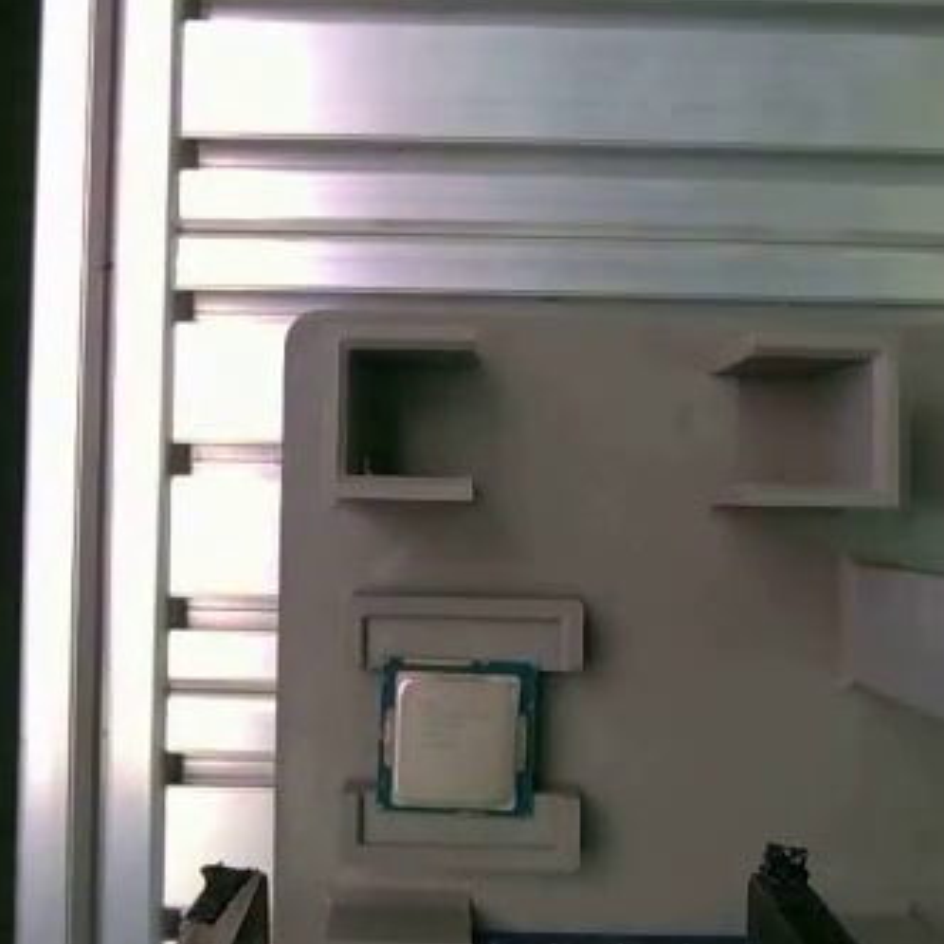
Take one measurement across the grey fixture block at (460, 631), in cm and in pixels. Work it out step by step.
Actual span ≈ 5.5 cm
Edge pixels: (353, 630), (580, 634)
Span in pixels = sqrt((580 - 353)^2 + (634 - 630)^2) = 227 px
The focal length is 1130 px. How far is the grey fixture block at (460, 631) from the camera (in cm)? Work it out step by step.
Depth = focal length * actual span / span in pixels = 1130 * 5.5 / 227 = 27.4 cm
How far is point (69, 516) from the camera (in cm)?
29.1
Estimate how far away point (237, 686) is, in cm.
29.0
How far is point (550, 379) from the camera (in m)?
0.285
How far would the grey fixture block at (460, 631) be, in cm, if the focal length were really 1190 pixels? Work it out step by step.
Depth = focal length * actual span / span in pixels = 1190 * 5.5 / 227 = 28.8 cm
